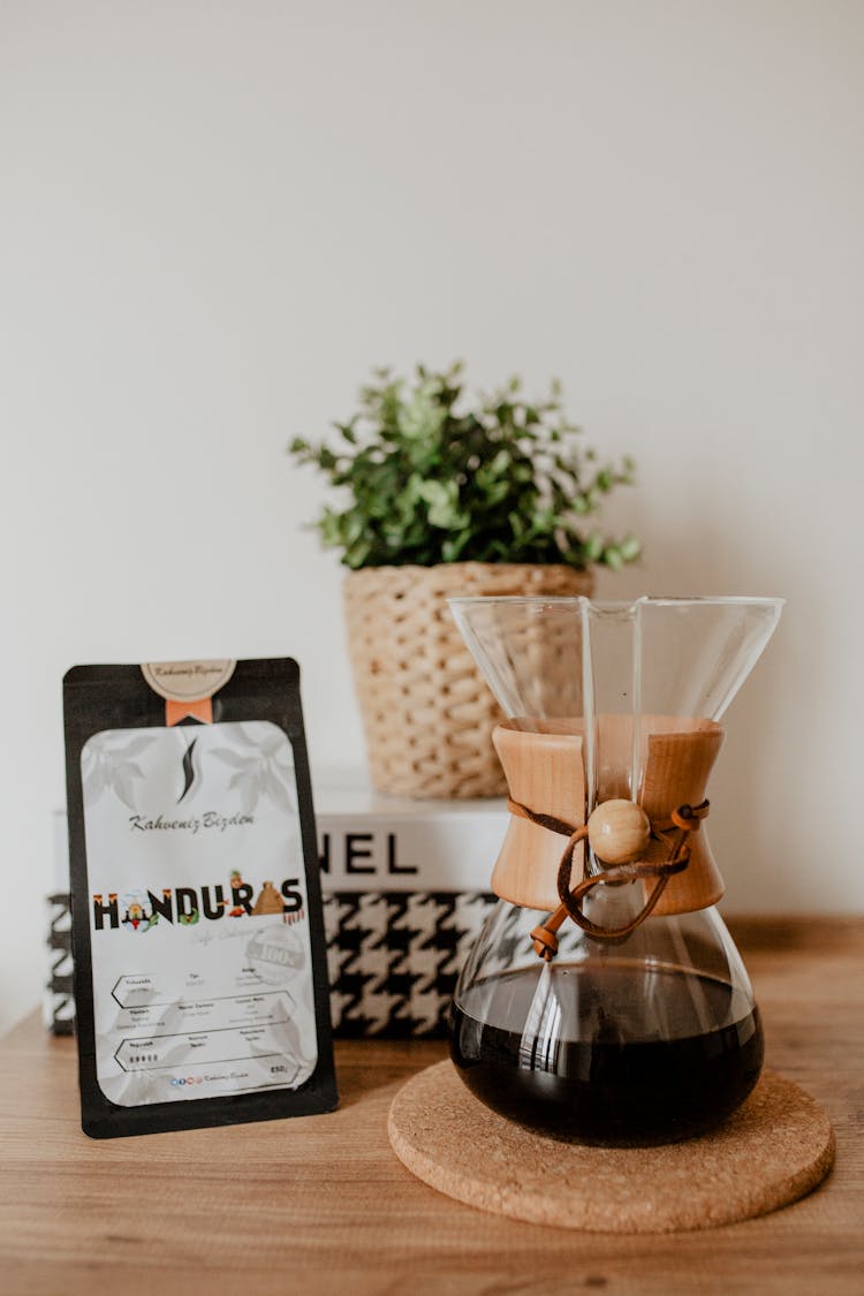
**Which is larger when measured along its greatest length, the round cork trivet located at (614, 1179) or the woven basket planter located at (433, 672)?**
The round cork trivet.

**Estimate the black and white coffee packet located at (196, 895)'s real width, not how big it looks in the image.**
4.2 inches.

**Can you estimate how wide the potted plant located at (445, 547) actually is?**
6.4 inches.

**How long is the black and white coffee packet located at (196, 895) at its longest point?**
8.0 inches.

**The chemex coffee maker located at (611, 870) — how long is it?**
8.5 inches.

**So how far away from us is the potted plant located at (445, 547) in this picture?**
34.4 inches.

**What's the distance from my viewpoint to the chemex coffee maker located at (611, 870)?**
26.4 inches.

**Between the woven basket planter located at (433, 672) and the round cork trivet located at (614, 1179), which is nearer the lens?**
The round cork trivet.

